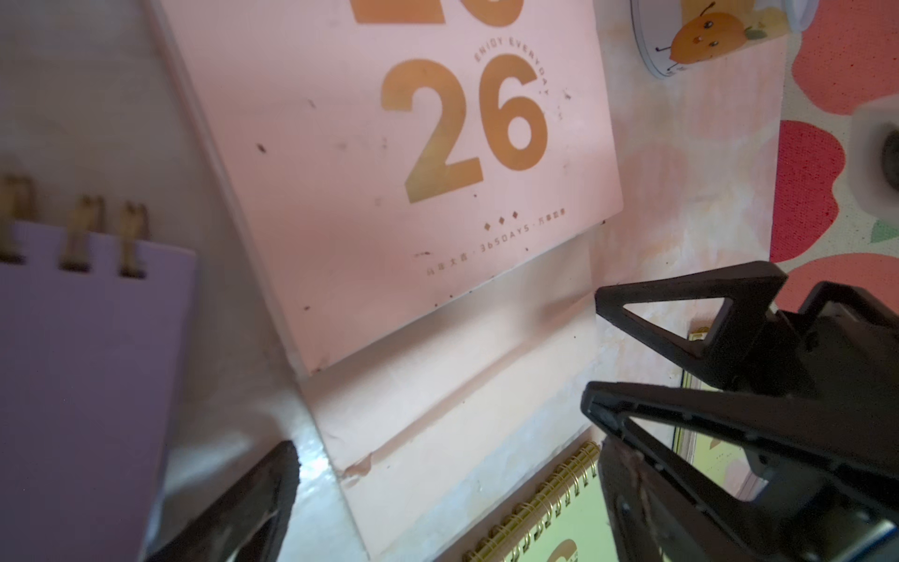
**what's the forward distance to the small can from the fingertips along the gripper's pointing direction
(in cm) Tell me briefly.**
Looks like 14.4 cm.

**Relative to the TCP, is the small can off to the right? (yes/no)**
Yes.

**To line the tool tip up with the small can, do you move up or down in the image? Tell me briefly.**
Up, toward the small can.

